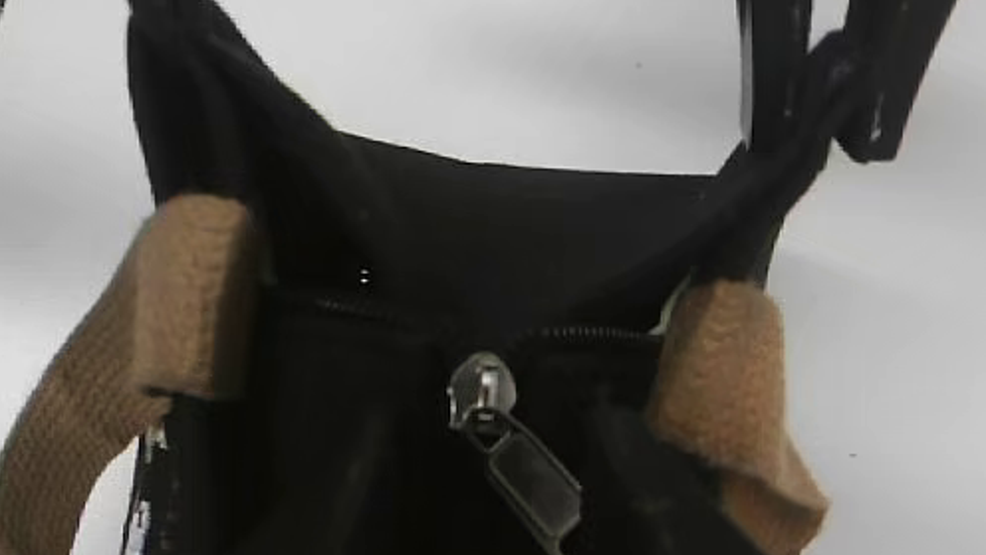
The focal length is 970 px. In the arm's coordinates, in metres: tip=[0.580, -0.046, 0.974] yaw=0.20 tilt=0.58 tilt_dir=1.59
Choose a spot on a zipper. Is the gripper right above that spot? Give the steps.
Zipper: at (522, 446)
Where the gripper would land: (494, 495)
Error right in the picture: about 0.003 m
Error up in the picture: about 0.006 m
Picture right, in the arm's axes = (cos(yaw), sin(yaw)) = (cos(0.20), sin(0.20)) = (0.980, 0.199)
Picture up, in the arm's axes = (-sin(yaw), cos(yaw)) = (-0.199, 0.980)
Move = error right * picture right + error up * picture up = 0.003 * (0.980, 0.199) + 0.006 * (-0.199, 0.980) = (0.002, 0.006) m
Target = tip + move = (0.580, -0.046) + (0.002, 0.006) = (0.582, -0.040) m
Length of the move = sqrt(0.002^2 + 0.006^2) = 0.006 m
Lined up (within 0.02 m)? 0.006 < 0.02, so yes
